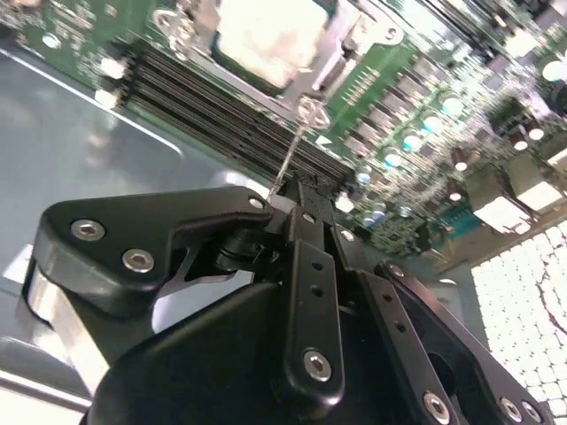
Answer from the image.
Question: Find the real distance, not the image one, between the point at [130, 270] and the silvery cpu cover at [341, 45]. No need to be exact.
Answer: about 14 centimetres

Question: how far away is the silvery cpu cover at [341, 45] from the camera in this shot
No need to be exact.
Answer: about 16 centimetres

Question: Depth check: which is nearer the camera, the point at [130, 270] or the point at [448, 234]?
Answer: the point at [130, 270]

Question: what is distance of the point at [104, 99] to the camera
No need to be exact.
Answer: about 19 centimetres

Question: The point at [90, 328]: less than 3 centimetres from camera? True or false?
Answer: false

